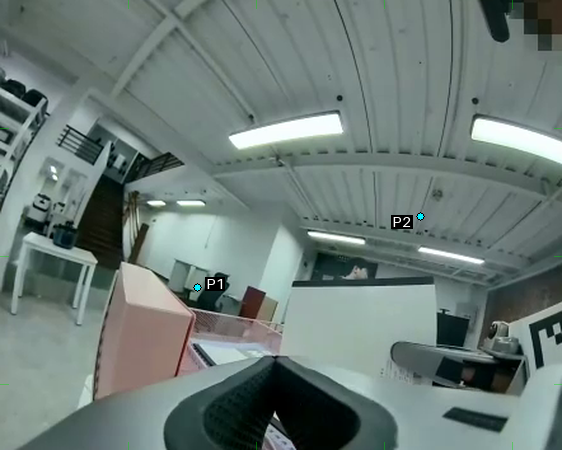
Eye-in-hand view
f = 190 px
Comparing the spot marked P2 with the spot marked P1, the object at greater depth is the spot marked P1.
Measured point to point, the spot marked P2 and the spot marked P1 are 4381 mm apart.
